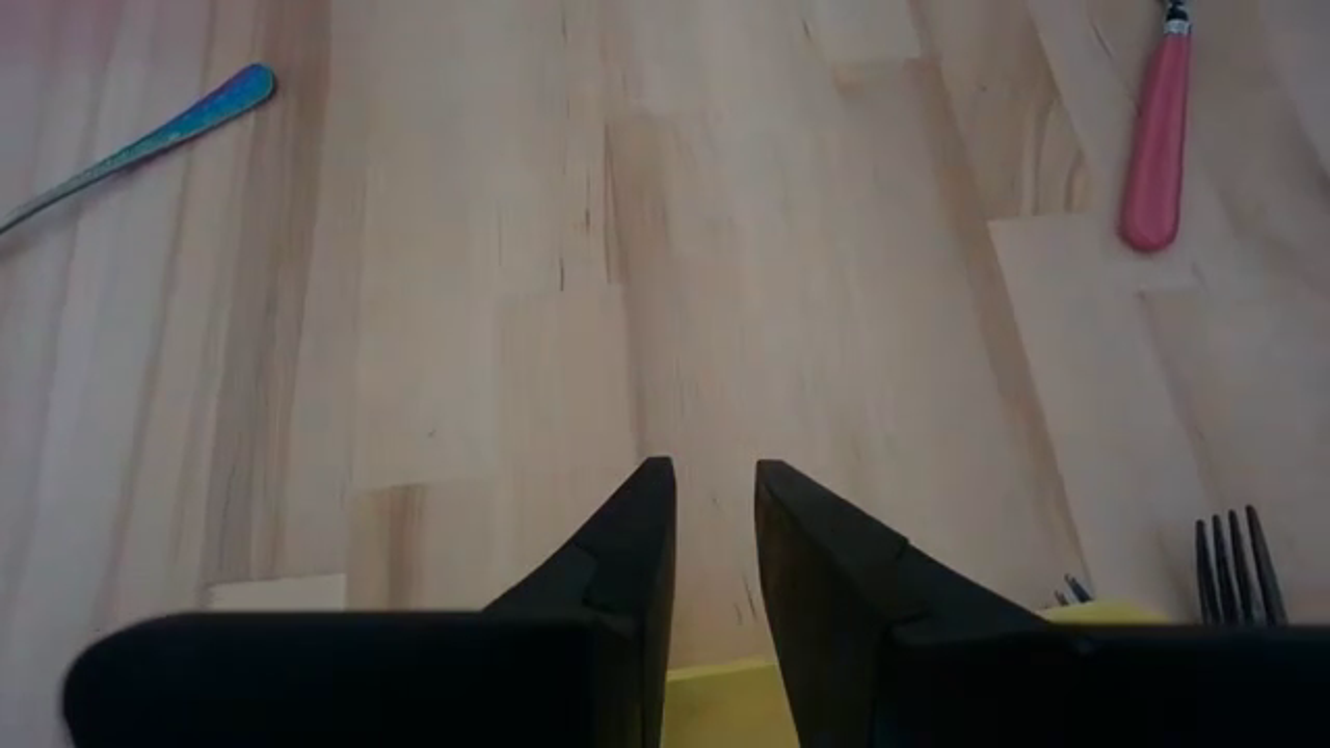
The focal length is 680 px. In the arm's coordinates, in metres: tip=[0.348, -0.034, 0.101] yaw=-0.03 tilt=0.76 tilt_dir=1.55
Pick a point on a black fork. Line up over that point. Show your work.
Black fork: pixel (1239, 603)
Spot straight below the gripper: (707, 582)
Offset right in the picture ≈ 0.162 m
Offset up in the picture ≈ -0.007 m
Picture right, in the arm's axes = (cos(yaw), sin(yaw)) = (cos(-0.03), sin(-0.03)) = (1.000, -0.030)
Picture up, in the arm's axes = (-sin(yaw), cos(yaw)) = (0.030, 1.000)
Move = offset right * picture right + offset up * picture up = 0.162 * (1.000, -0.030) + (-0.007) * (0.030, 1.000) = (0.162, -0.012) m
Target = tip + move = (0.348, -0.034) + (0.162, -0.012) = (0.510, -0.046) m
Length of the move = sqrt(0.162^2 + (-0.012)^2) = 0.162 m
Lined up before moving (within 0.02 m)? 0.162 >= 0.02, so no
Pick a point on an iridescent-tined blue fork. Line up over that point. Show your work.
Iridescent-tined blue fork: pixel (252, 86)
Spot straight below the gripper: (707, 582)
Offset right in the picture ≈ -0.178 m
Offset up in the picture ≈ 0.189 m
Picture right, in the arm's axes = (cos(yaw), sin(yaw)) = (cos(-0.03), sin(-0.03)) = (1.000, -0.030)
Picture up, in the arm's axes = (-sin(yaw), cos(yaw)) = (0.030, 1.000)
Move = offset right * picture right + offset up * picture up = -0.178 * (1.000, -0.030) + 0.189 * (0.030, 1.000) = (-0.172, 0.194) m
Target = tip + move = (0.348, -0.034) + (-0.172, 0.194) = (0.176, 0.160) m
Length of the move = sqrt((-0.172)^2 + 0.194^2) = 0.259 m
Lined up before moving (within 0.02 m)? 0.259 >= 0.02, so no
